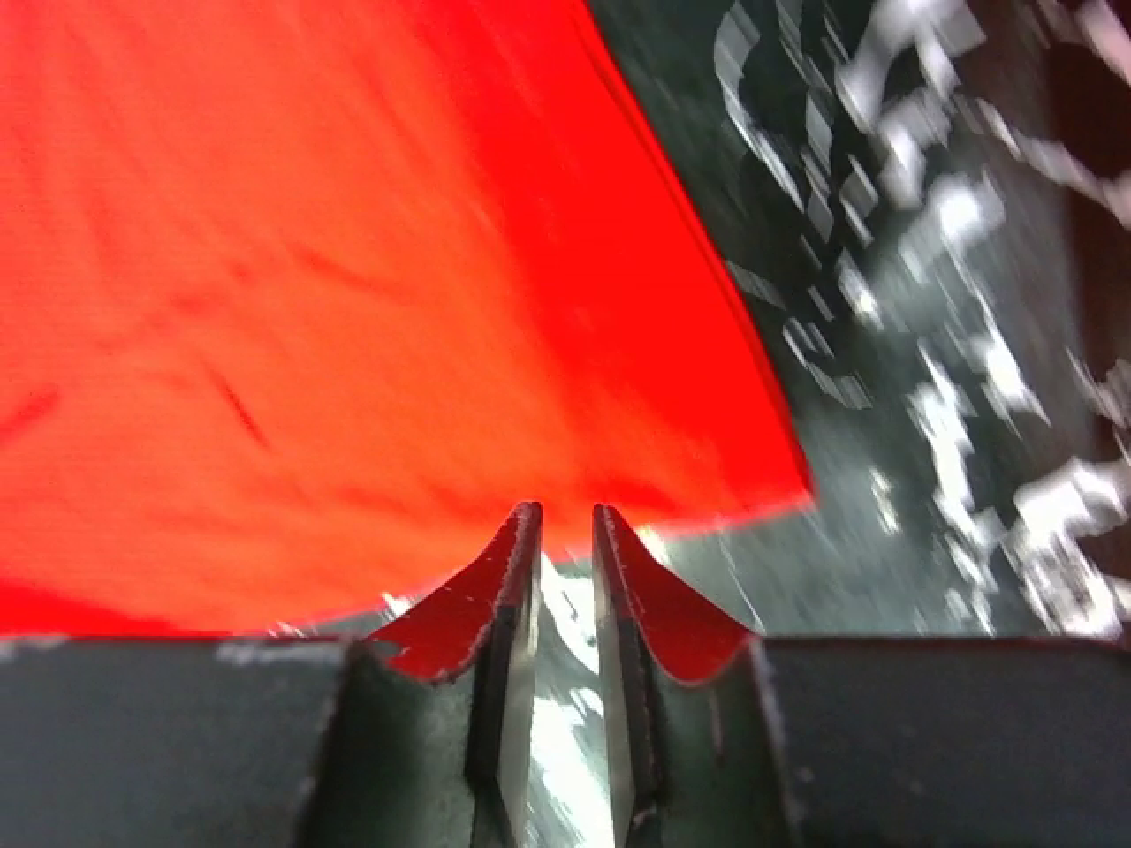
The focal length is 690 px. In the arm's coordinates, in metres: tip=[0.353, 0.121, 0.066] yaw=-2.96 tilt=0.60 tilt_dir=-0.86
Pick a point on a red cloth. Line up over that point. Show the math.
Red cloth: at (363, 274)
Where the gripper would land: (629, 432)
Offset right in the picture ~ -0.082 m
Offset up in the picture ~ 0.041 m
Picture right, in the arm's axes = (cos(yaw), sin(yaw)) = (cos(-2.96), sin(-2.96)) = (-0.984, -0.181)
Picture up, in the arm's axes = (-sin(yaw), cos(yaw)) = (0.181, -0.984)
Move = offset right * picture right + offset up * picture up = -0.082 * (-0.984, -0.181) + 0.041 * (0.181, -0.984) = (0.088, -0.026) m
Goal = tip + move = (0.353, 0.121) + (0.088, -0.026) = (0.441, 0.095) m
Distance to move = sqrt(0.088**2 + (-0.026)**2) = 0.092 m
Lined up already (within 0.02 m)? 0.092 >= 0.02, so no
